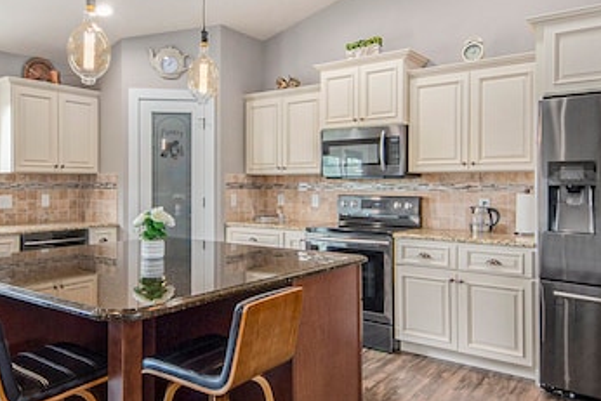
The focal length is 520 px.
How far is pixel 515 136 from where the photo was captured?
12.7ft

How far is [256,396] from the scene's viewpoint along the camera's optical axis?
2.36 m

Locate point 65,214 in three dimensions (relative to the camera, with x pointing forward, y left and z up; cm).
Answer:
(506, 242, -14)

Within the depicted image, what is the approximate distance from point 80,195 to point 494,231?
393 cm

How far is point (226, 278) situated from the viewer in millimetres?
2047

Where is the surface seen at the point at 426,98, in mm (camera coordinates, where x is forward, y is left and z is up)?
(4212, -979, 822)

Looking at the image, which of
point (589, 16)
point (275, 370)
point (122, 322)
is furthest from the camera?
point (589, 16)

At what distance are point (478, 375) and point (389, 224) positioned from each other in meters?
1.37

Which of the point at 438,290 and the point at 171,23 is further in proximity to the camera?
the point at 171,23

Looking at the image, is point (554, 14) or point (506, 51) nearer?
point (554, 14)

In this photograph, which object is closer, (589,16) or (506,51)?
(589,16)

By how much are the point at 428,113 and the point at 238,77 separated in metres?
1.88

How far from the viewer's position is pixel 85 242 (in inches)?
181

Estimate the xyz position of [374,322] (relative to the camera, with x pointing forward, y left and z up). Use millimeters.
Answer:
(4158, -553, -943)

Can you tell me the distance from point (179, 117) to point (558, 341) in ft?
11.6

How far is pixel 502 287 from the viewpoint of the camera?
3675mm

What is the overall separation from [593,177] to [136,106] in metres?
3.72

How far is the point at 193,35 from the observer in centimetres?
479

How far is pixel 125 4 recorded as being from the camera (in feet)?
13.6

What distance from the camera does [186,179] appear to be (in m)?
4.90

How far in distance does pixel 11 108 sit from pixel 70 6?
109cm

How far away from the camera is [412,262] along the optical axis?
4013 millimetres

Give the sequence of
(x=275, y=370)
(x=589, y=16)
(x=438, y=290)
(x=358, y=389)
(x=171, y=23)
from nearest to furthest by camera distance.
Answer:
(x=275, y=370) → (x=358, y=389) → (x=589, y=16) → (x=438, y=290) → (x=171, y=23)
